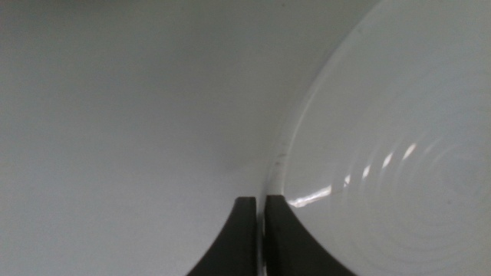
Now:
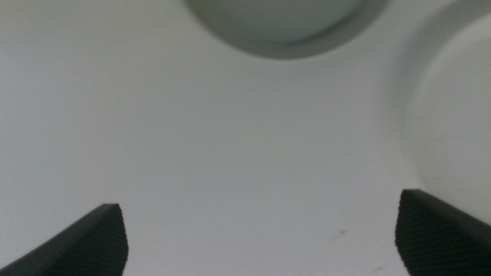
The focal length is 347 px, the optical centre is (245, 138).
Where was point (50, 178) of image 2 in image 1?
out of view
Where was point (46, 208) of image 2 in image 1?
out of view
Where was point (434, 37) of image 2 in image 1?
out of view
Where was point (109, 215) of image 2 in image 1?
on the gripper
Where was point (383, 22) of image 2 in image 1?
out of view
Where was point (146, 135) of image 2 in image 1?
out of view
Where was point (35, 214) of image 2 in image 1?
out of view
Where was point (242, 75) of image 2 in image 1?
out of view
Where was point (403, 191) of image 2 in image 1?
on the gripper
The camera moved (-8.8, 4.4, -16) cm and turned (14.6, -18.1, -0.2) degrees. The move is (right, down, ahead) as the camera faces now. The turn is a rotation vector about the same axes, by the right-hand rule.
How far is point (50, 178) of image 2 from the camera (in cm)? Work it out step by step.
In image 1: out of view, so can't triangulate
Depth by eye ≈ 31.6 cm
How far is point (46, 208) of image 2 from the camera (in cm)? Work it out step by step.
In image 1: out of view, so can't triangulate
Depth by eye ≈ 31.9 cm
